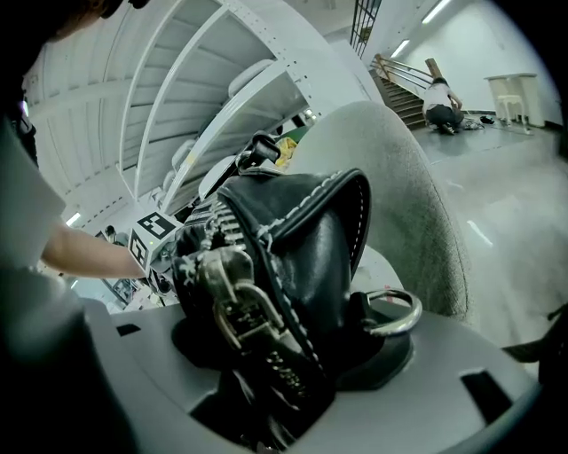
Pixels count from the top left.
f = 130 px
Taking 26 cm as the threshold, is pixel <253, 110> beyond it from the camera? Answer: yes
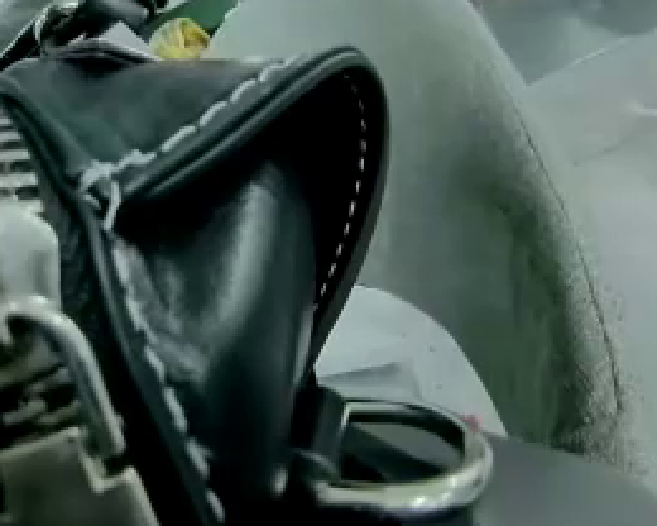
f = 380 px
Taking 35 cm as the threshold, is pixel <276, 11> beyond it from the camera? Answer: no
